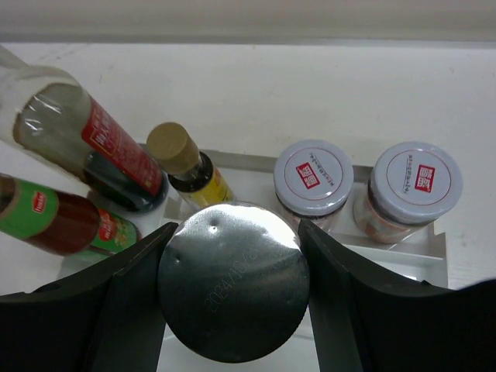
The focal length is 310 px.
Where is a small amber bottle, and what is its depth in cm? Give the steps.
Pixel: (195, 177)
Edge pixels: (170, 181), (205, 154)
Size in the image = √((205 - 170)² + (181 - 154)²) = 44 px
Real size ≈ 3.4 cm
Depth = focal length · real size / size in the image = 310 · 3.4 / 44 = 24.0 cm
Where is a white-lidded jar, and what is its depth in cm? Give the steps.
Pixel: (312, 170)
Edge pixels: (274, 182), (351, 188)
Size in the image = √((351 - 274)² + (188 - 182)²) = 77 px
Real size ≈ 5.7 cm
Depth = focal length · real size / size in the image = 310 · 5.7 / 77 = 22.9 cm
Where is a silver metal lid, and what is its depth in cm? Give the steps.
Pixel: (233, 279)
Edge pixels: (157, 282), (308, 282)
Size in the image = 308 - 157 = 151 px
Real size ≈ 5.3 cm
Depth = focal length · real size / size in the image = 310 · 5.3 / 151 = 10.9 cm
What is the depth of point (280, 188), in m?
0.233
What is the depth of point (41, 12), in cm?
49.4
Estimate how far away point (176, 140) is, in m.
0.196
